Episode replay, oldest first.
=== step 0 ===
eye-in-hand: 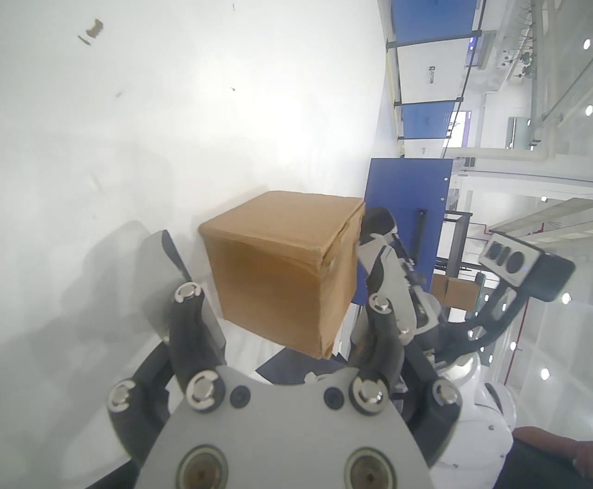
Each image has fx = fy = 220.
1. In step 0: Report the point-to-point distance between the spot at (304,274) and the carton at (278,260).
0.6 inches.
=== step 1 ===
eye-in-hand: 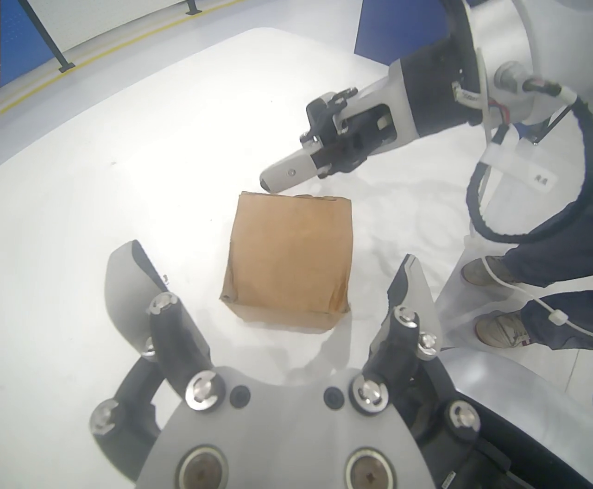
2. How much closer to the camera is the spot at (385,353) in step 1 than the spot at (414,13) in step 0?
88.2 inches.
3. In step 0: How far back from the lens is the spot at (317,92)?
9.4 inches.
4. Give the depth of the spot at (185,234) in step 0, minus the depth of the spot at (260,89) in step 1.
-9.8 inches.
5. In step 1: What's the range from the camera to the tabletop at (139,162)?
11.9 inches.
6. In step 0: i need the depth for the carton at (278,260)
4.4 inches.
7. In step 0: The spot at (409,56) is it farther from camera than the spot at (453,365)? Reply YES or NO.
YES.
